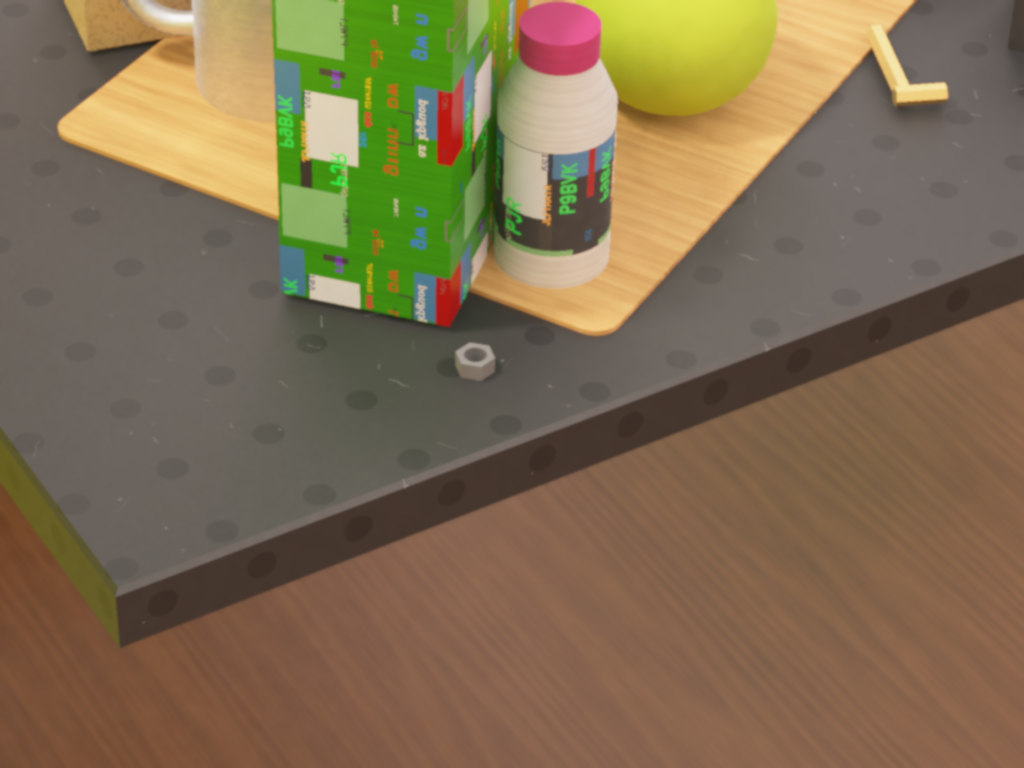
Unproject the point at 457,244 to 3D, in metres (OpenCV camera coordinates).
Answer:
(-0.020, -0.051, 1.096)

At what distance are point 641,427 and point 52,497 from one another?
21.8cm

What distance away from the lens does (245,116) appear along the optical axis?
1.213 m

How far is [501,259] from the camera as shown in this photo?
44.73 inches

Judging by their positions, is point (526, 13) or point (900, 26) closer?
point (526, 13)

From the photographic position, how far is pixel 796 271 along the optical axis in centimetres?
114.6

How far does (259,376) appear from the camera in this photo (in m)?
1.089

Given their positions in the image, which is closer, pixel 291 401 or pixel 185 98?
pixel 291 401

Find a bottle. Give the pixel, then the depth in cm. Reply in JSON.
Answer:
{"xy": [555, 151], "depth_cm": 109.1}

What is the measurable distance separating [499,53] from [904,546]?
115.8cm

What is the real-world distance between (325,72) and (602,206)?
0.126 meters

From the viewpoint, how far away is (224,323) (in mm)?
1113

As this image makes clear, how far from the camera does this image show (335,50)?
1048 millimetres

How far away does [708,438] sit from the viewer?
2.284 m

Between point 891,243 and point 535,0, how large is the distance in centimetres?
21.9

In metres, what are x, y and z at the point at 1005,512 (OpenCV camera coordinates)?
(0.369, 0.096, 2.225)

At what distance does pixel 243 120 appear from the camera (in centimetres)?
121.4
